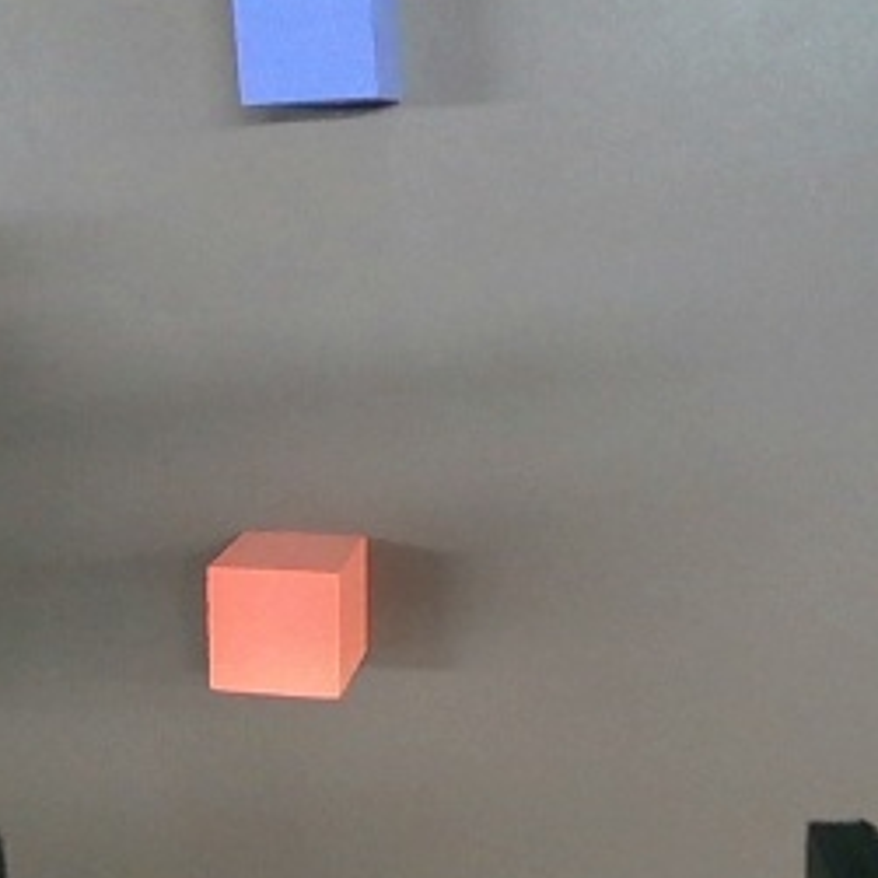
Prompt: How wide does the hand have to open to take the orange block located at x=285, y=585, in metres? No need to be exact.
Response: 0.07

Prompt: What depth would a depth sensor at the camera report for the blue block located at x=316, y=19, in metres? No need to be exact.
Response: 0.57

